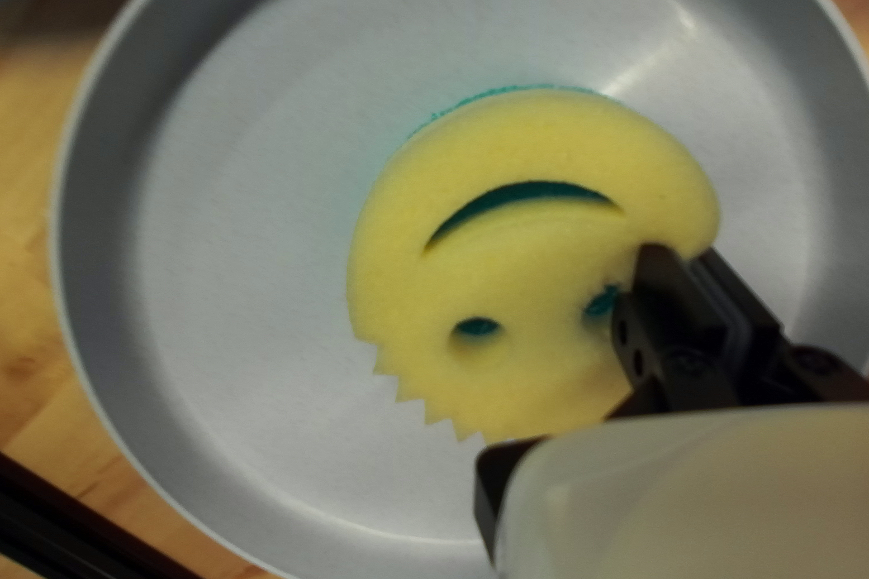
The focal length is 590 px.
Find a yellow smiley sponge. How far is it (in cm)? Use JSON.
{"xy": [523, 195], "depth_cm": 14.7}
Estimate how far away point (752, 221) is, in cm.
18.9
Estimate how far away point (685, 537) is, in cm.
6.3
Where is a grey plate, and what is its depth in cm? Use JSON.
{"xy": [255, 101], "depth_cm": 16.8}
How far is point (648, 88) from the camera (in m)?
0.169
